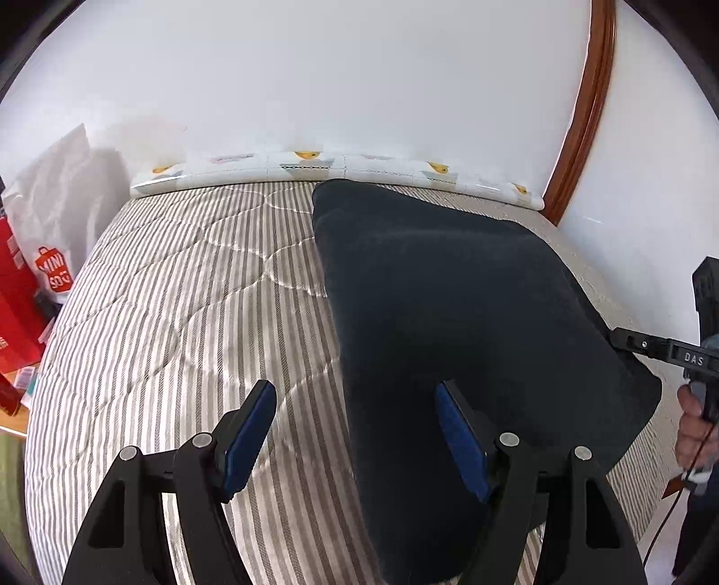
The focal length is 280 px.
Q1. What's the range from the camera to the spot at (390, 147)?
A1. Approximately 43.7 centimetres.

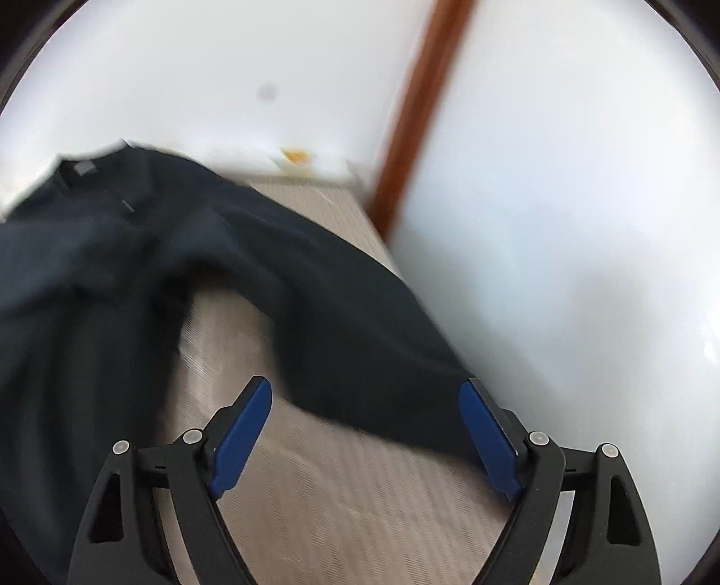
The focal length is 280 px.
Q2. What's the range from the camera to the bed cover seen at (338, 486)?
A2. Approximately 16.0 centimetres.

